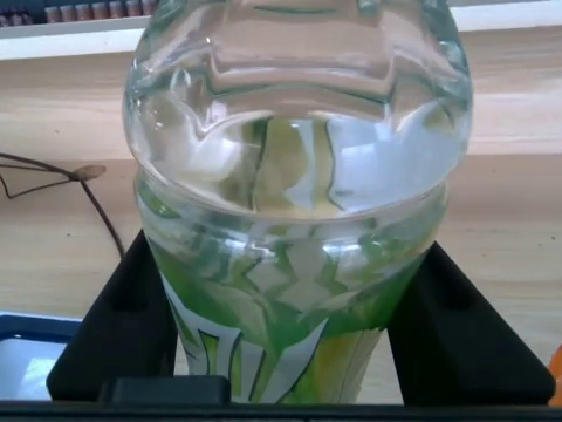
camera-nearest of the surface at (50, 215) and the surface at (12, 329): The surface at (12, 329)
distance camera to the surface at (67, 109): 495 millimeters
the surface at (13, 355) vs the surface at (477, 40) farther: The surface at (477, 40)
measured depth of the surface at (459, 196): 404 millimeters
